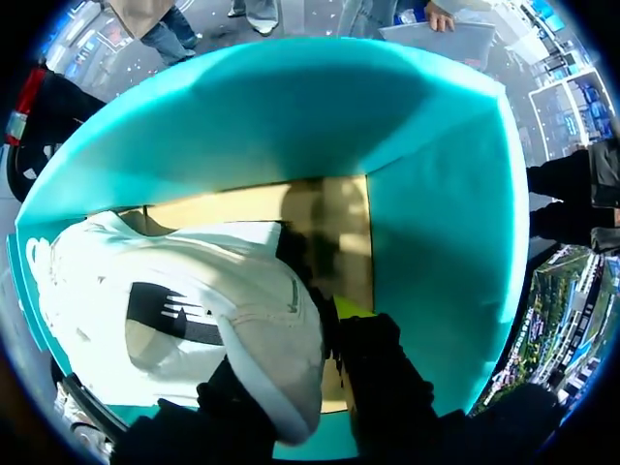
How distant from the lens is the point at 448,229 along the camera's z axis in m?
0.07

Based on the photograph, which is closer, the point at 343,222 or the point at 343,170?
the point at 343,170

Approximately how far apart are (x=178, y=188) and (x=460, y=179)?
0.16 m

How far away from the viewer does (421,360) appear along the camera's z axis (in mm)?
87

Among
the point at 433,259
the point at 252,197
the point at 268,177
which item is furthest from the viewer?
the point at 252,197

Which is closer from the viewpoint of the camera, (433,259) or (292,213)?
(433,259)

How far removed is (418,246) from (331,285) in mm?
94

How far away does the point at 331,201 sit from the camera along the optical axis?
0.542ft

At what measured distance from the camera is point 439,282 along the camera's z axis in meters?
0.08

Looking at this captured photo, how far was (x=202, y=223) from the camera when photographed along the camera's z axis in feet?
0.52

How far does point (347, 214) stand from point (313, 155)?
79 mm

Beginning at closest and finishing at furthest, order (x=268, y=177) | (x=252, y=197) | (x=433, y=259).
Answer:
(x=433, y=259)
(x=268, y=177)
(x=252, y=197)

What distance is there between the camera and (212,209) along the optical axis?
15.8cm

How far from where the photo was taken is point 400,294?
121mm

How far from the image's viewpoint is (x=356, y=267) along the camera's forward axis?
172 mm

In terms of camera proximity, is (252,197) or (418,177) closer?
(418,177)

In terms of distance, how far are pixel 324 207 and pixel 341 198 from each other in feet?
0.05

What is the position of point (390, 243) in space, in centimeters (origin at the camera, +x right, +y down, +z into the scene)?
(5.2, 1.4, 13.3)

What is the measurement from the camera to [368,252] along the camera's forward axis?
17.2 centimetres

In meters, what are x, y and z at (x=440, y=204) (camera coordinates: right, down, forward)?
(0.053, -0.008, 0.075)

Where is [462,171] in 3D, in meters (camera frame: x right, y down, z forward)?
(0.052, -0.018, 0.057)

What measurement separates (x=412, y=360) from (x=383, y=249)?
0.09 meters

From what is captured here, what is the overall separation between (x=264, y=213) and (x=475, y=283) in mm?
148
